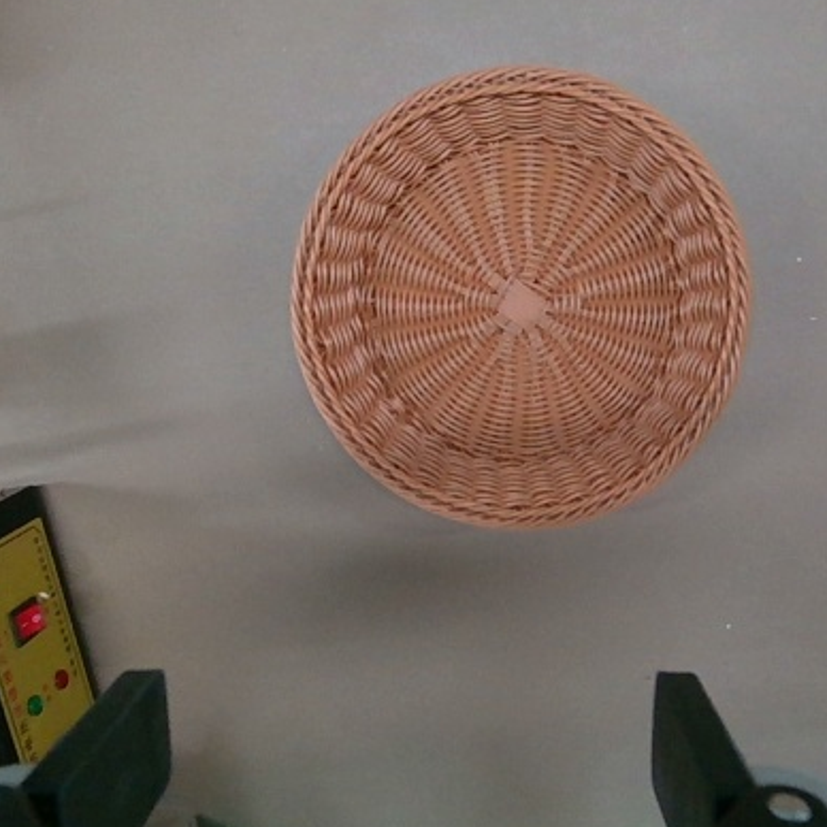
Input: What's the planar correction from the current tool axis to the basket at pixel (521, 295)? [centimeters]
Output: right by 4.3; up by 6.9
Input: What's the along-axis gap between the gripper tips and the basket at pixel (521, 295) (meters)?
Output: 0.419
